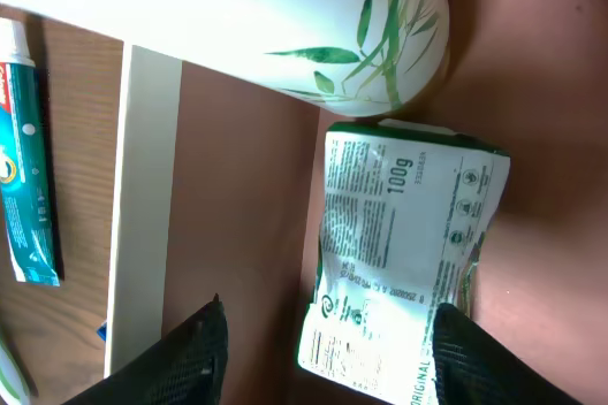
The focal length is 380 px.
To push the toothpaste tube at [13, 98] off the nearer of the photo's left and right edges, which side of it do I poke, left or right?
right
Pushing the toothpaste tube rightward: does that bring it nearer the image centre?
yes
